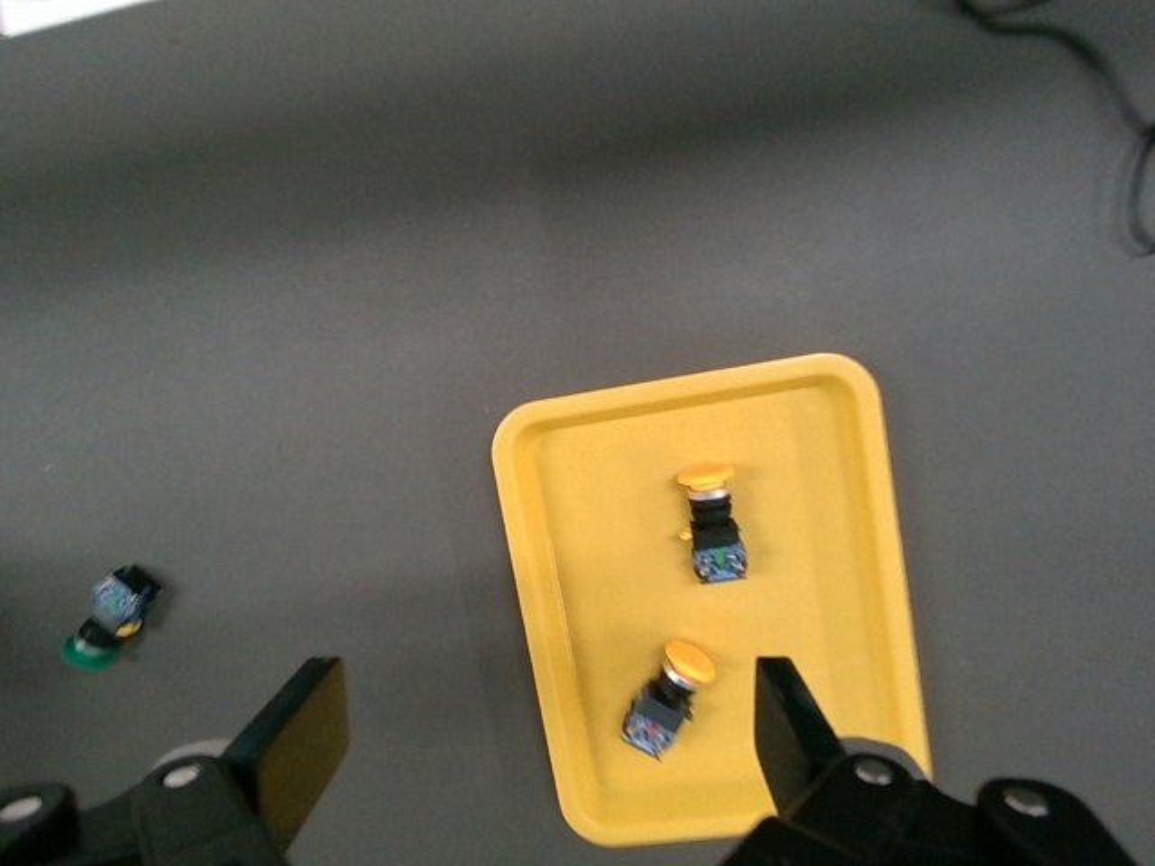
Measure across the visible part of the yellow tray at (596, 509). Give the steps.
Physical size ≈ 26.4 cm
Opposite edges: (527, 636), (902, 573)
Size in pixels = sqrt((902 - 527)^2 + (636 - 573)^2) = 380 px
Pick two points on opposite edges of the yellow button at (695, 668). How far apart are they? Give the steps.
Physical size ≈ 3.9 cm
Opposite edges: (669, 642), (710, 683)
Size in pixels = sqrt((710 - 669)^2 + (683 - 642)^2) = 58 px
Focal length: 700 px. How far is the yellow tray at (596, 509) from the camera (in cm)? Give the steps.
Distance from the camera = focal length * physical size / size in pixels = 700 * 26.4 / 380 = 48.6 cm
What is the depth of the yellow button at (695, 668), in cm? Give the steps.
Distance from the camera = focal length * physical size / size in pixels = 700 * 3.9 / 58 = 47.1 cm
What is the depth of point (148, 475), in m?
0.560
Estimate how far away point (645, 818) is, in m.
0.519
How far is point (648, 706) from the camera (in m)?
0.497
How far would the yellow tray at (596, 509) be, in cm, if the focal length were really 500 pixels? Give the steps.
Distance from the camera = focal length * physical size / size in pixels = 500 * 26.4 / 380 = 34.7 cm
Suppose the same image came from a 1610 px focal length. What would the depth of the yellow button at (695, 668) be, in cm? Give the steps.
Distance from the camera = focal length * physical size / size in pixels = 1610 * 3.9 / 58 = 108.3 cm
